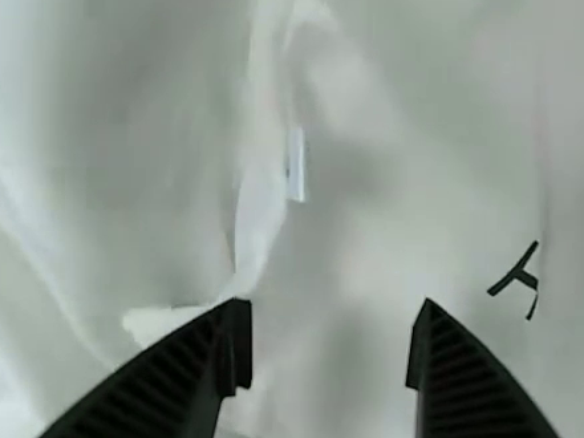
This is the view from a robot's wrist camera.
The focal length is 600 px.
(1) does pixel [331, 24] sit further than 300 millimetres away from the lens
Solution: no
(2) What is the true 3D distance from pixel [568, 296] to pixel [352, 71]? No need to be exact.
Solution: approximately 93 millimetres
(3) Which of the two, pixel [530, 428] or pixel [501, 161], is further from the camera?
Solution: pixel [501, 161]
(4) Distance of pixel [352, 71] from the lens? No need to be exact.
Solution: approximately 149 millimetres
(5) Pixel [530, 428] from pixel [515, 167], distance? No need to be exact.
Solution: approximately 86 millimetres
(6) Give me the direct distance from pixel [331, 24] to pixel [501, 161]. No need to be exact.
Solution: approximately 58 millimetres
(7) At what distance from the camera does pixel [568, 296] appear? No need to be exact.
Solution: approximately 177 millimetres
